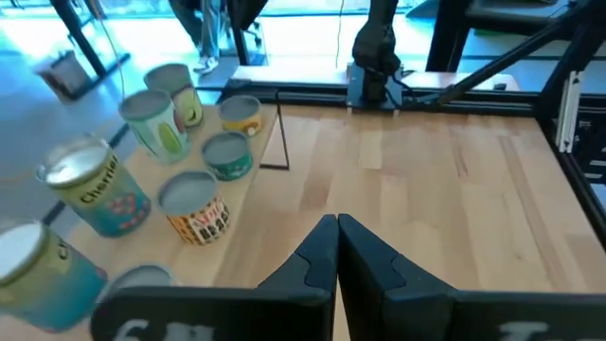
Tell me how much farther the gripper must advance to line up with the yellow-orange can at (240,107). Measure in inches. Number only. 14.6
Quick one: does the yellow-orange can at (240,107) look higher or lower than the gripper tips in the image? higher
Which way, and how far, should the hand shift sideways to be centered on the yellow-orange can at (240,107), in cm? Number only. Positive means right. -10.9
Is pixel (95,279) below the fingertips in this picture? yes
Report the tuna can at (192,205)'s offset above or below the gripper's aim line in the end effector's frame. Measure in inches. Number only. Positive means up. -3.2
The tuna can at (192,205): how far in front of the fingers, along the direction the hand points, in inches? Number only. 7.3
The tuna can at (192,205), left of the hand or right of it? left
